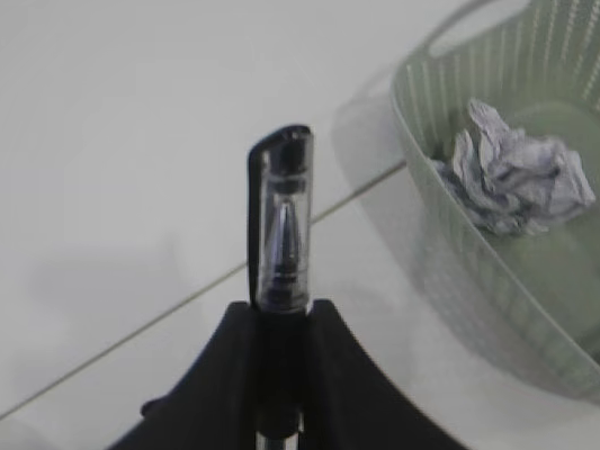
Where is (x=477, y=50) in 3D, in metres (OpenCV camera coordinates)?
(0.105, -0.104, 0.329)

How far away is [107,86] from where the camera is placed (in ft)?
1.545

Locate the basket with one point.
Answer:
[449,235]

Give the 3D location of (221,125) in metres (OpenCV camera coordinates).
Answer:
(-0.062, -0.079, 0.431)

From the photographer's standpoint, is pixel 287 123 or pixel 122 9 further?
pixel 122 9

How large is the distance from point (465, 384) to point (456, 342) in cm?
2.3

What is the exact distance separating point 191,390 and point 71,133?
0.425 meters

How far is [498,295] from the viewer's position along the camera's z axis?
289mm

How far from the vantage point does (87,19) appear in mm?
511

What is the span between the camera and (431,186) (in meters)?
0.286

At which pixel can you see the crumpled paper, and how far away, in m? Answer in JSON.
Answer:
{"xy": [517, 172], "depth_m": 0.320}

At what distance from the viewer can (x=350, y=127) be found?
15.96 inches

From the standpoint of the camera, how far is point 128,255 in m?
0.397

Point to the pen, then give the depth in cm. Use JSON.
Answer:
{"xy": [283, 217], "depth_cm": 10.5}

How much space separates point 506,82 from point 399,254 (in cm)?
13.0

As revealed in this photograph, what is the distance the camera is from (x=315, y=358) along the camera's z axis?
94mm

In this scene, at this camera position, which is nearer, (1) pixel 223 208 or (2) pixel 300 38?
(1) pixel 223 208

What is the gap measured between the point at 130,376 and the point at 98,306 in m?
0.057

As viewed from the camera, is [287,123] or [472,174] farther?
[287,123]

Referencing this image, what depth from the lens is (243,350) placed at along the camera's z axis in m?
0.094
